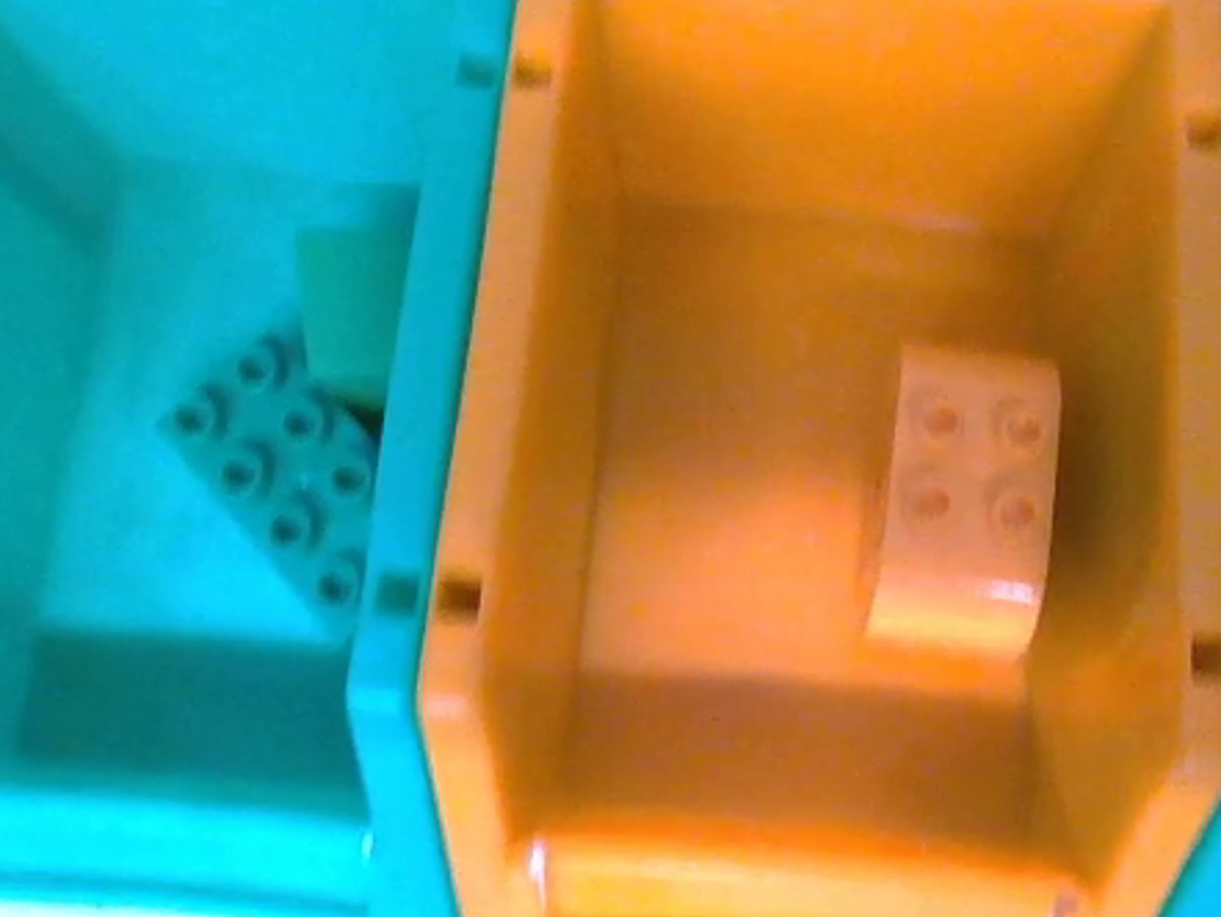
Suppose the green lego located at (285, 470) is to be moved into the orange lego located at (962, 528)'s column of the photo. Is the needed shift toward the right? yes
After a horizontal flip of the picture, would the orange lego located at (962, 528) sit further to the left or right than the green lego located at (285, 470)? left
